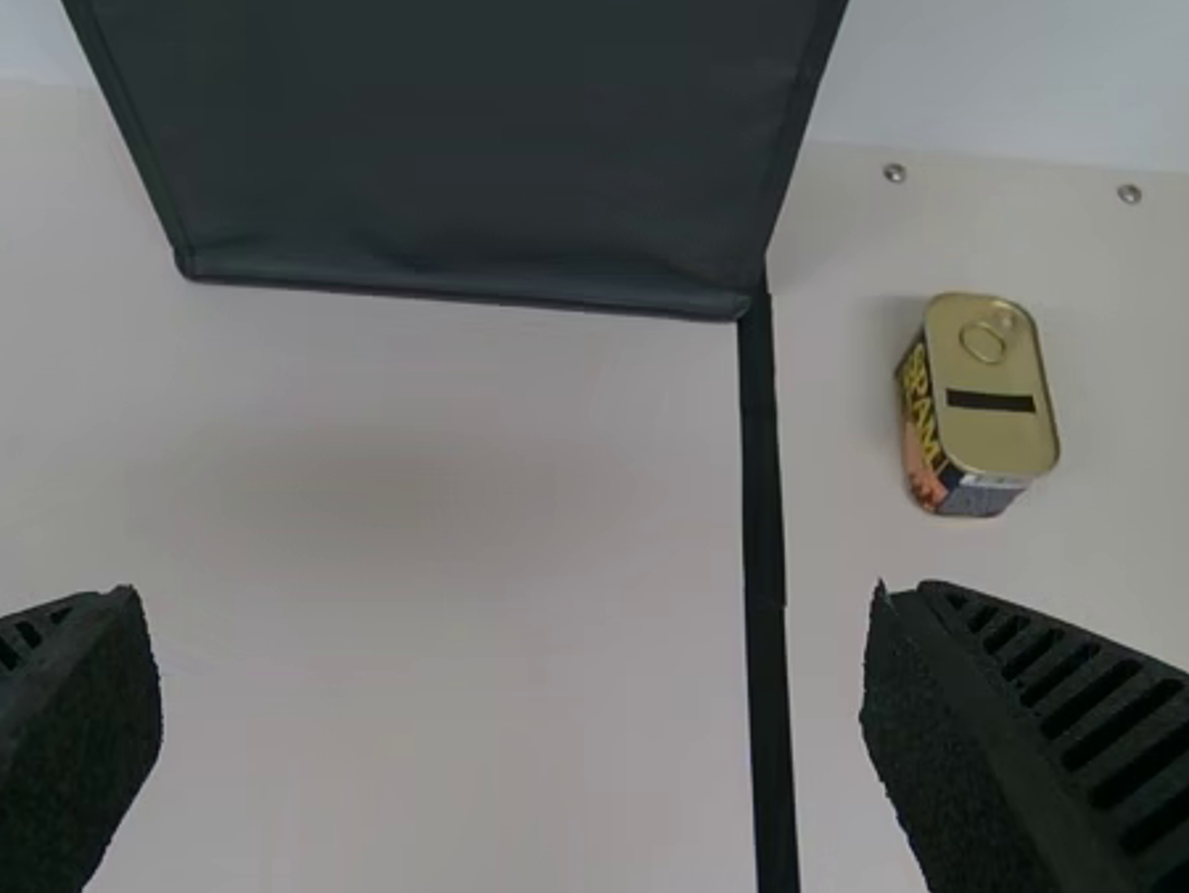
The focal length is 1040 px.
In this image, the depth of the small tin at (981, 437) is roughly 46 centimeters.
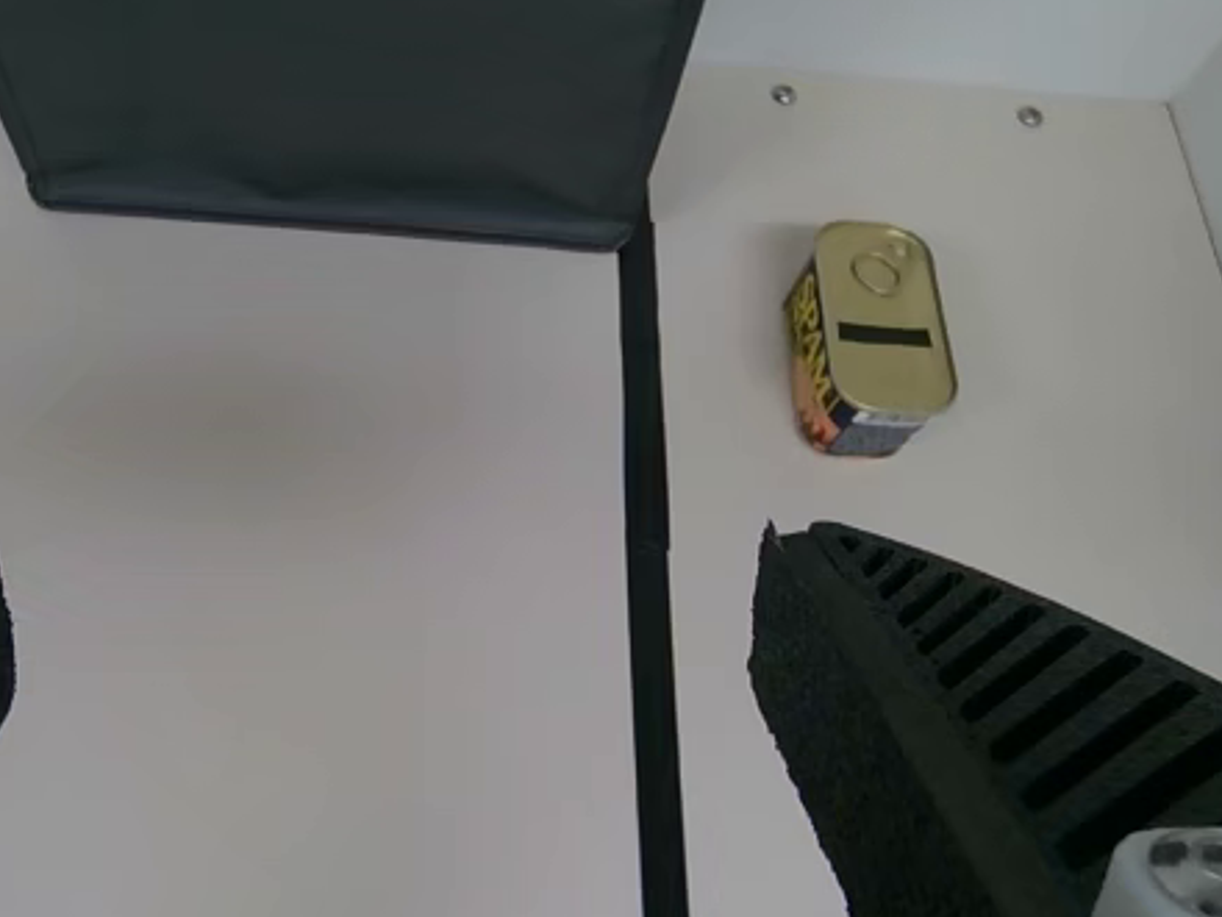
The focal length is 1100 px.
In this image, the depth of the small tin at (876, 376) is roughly 46 centimeters.
